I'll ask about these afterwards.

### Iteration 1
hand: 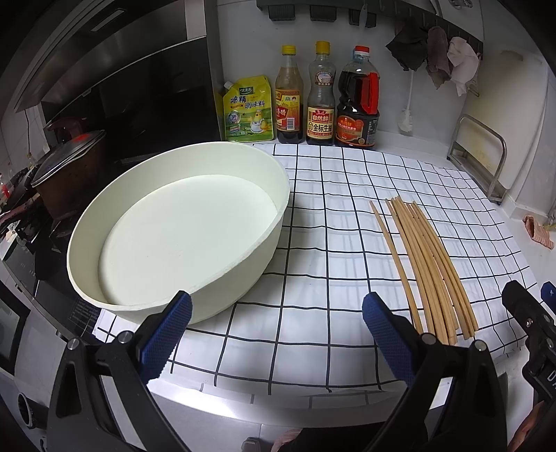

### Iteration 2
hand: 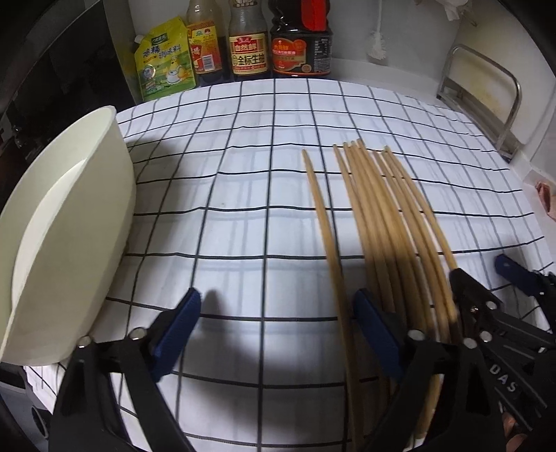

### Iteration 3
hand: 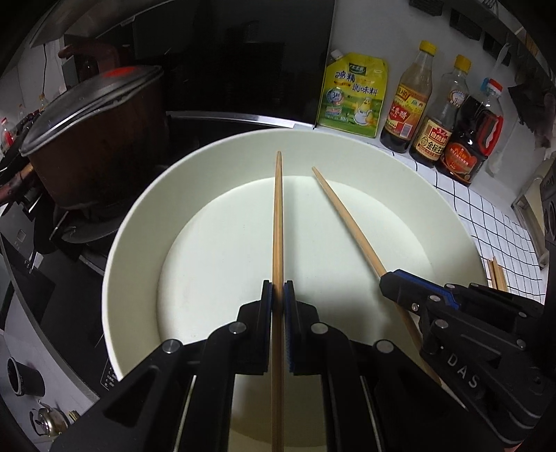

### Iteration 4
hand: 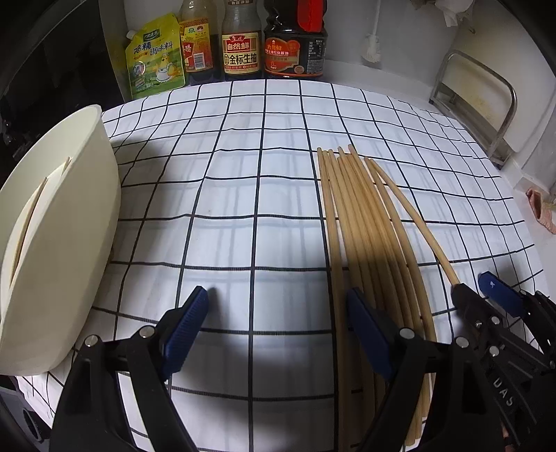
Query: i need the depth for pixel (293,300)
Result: 121 mm.
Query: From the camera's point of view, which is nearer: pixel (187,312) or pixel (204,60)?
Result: Pixel (187,312).
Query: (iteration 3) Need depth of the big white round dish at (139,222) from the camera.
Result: 135 mm.
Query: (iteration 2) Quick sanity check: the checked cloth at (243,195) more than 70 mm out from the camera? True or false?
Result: True.
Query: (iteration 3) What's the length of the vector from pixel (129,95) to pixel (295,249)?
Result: 202 mm.
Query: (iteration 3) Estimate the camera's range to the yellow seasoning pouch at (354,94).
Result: 336 mm.
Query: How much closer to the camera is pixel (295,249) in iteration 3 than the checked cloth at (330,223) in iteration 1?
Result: 103 mm.
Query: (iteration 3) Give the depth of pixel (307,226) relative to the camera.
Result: 201 mm.
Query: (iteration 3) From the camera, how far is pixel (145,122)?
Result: 158 mm.
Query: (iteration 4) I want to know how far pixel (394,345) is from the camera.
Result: 65 mm.
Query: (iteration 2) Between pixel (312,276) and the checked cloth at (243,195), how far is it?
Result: 83 mm.
